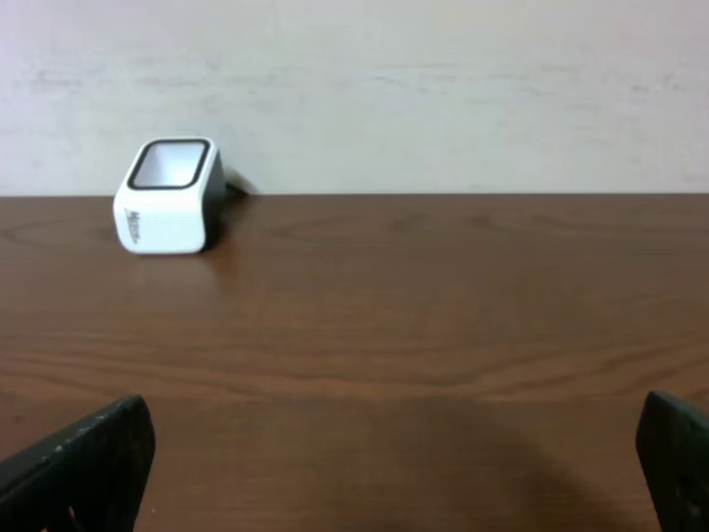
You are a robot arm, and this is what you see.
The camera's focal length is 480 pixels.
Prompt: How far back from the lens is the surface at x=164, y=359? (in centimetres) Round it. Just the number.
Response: 37

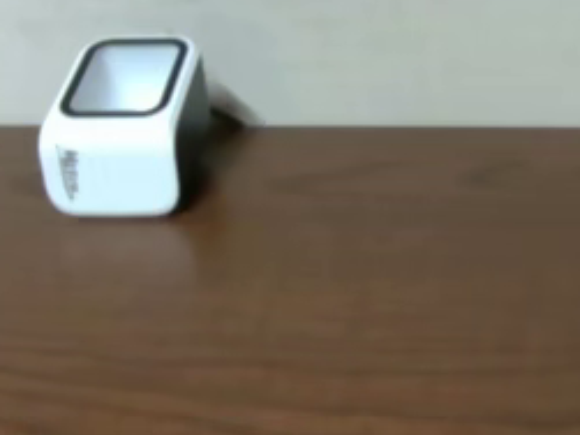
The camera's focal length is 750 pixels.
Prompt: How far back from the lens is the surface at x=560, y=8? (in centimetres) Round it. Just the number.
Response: 54

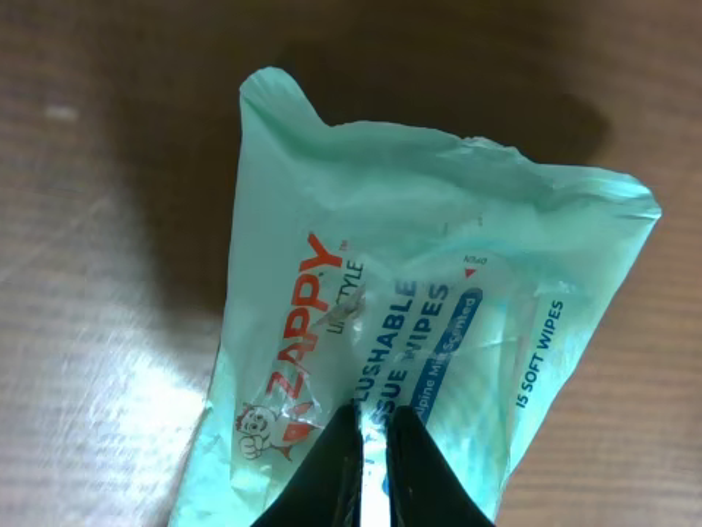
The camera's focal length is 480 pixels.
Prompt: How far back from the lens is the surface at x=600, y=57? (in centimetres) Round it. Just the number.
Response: 10

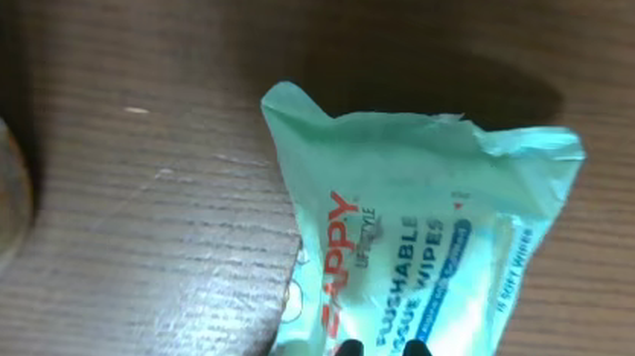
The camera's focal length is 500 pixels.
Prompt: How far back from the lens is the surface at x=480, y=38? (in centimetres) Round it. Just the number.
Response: 13

